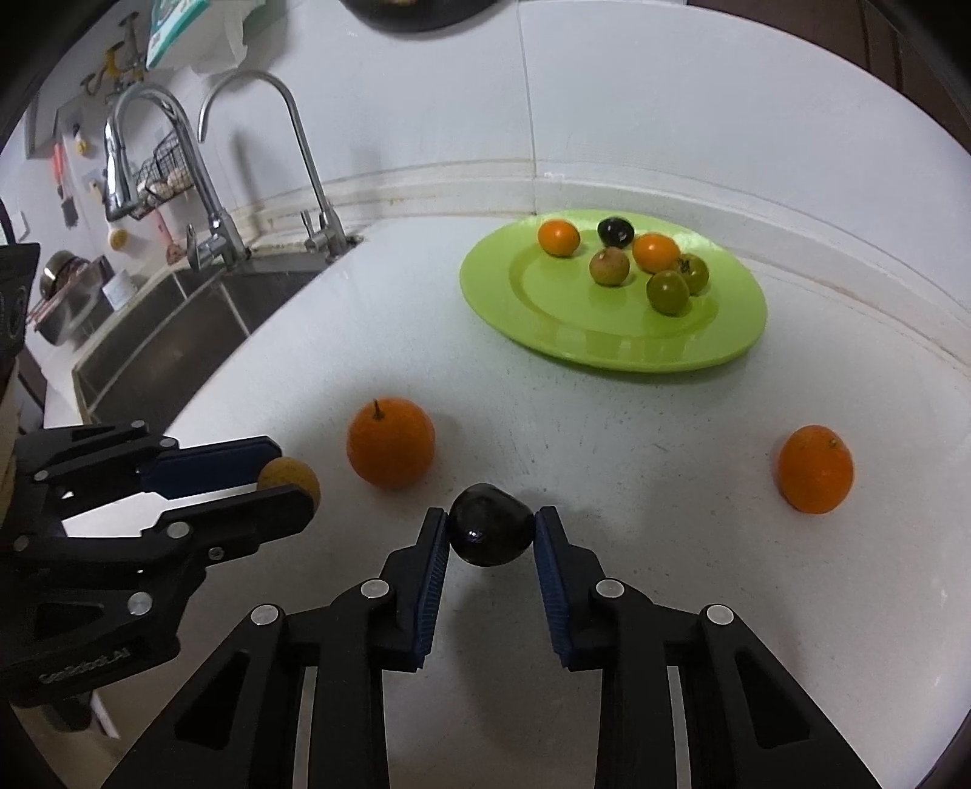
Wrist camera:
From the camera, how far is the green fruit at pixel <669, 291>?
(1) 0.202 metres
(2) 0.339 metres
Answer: (1)
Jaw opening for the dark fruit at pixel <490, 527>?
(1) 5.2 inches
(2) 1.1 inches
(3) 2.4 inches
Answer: (2)
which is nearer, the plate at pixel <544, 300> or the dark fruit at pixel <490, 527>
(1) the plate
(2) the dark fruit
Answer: (2)
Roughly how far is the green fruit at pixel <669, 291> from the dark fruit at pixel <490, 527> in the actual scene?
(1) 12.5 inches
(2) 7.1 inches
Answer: (2)
